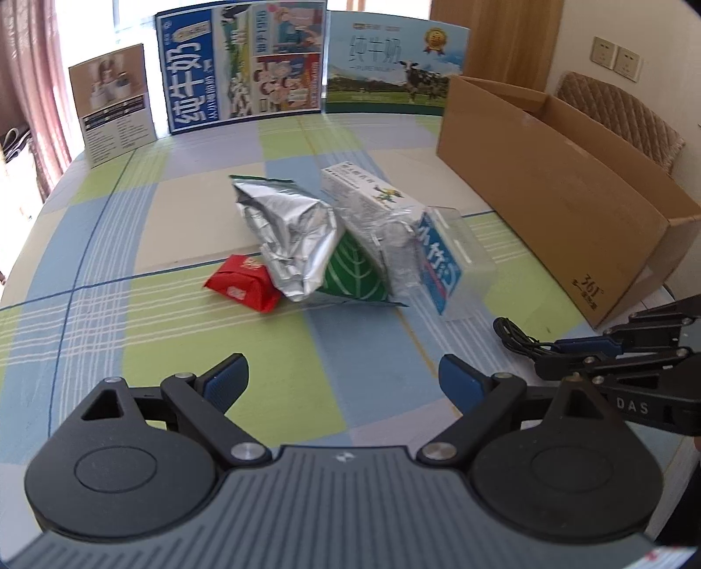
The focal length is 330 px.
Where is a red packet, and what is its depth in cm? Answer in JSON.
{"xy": [243, 289], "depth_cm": 24.1}
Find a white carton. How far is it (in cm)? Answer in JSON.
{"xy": [368, 197], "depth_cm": 31.2}
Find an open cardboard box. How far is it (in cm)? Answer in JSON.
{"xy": [548, 188], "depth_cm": 26.7}
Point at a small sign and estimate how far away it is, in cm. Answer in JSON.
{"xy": [114, 105], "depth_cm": 36.3}
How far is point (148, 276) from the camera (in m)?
0.258
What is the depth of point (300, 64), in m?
0.466
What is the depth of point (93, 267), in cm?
25.9
